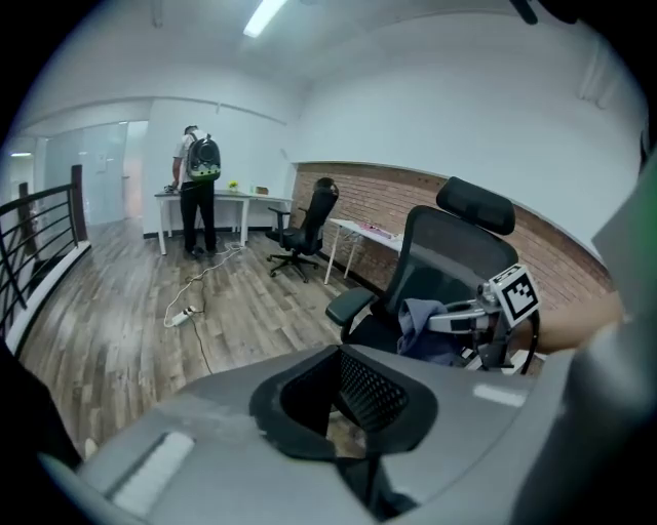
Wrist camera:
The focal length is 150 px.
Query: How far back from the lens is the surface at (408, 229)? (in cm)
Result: 62cm.
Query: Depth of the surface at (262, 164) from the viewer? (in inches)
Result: 87in.
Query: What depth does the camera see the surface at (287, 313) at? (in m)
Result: 1.22m.
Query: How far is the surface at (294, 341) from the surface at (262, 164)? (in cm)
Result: 279cm.
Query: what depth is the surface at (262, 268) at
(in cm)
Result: 171cm.
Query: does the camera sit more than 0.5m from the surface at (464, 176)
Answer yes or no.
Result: Yes.
